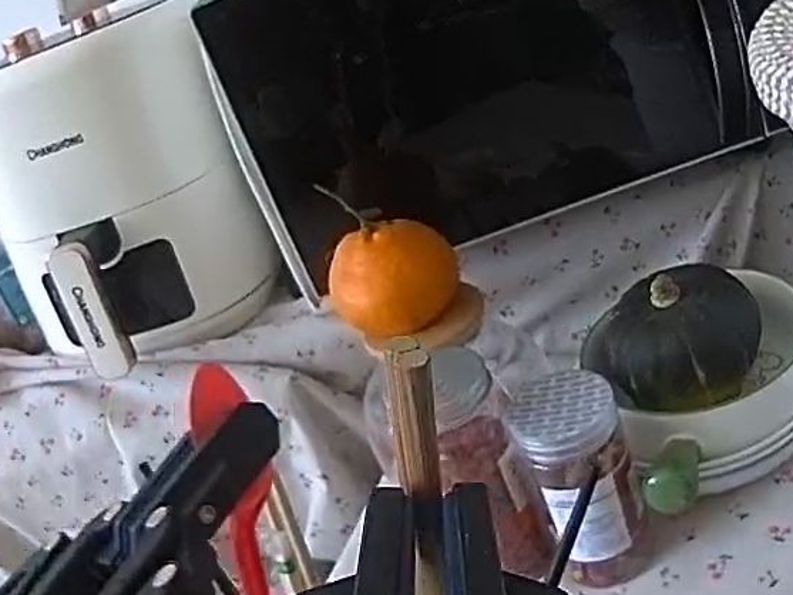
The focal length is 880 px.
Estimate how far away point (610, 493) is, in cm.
44.9
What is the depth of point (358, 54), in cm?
58.9
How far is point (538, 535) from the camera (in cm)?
49.6
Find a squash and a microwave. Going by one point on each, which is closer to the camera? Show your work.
Squash: at (390, 266), depth ~ 53.0 cm
Microwave: at (516, 41), depth ~ 59.8 cm
Comparison: 53.0 < 59.8
Closer to the camera: squash
